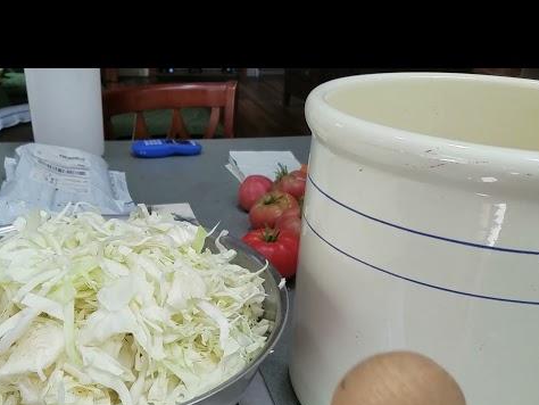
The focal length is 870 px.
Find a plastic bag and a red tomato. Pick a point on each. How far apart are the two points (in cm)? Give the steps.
Plastic bag: pixel (58, 183), depth ≈ 141.3 cm
Red tomato: pixel (275, 248), depth ≈ 128.1 cm
Offset across the image ≈ 36.1 cm
Depth offset = 141.3 - 128.1 = 13.2 cm
Total distance = √(offset across the image² + depth offset²) = √(36.1² + 13.2²) = 38.4 cm
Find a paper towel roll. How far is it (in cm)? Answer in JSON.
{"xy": [66, 107], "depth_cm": 161.9}
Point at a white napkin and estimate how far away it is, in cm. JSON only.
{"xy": [259, 163], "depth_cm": 171.7}
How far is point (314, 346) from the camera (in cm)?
99.2
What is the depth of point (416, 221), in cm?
88.3
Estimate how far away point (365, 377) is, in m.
0.96
